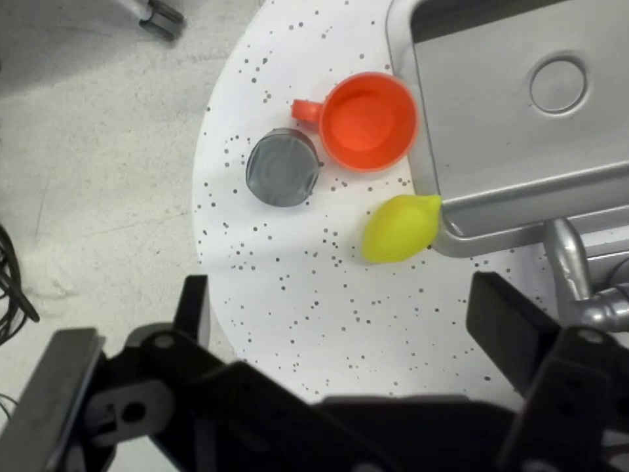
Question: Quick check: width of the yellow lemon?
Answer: About 0.046 metres

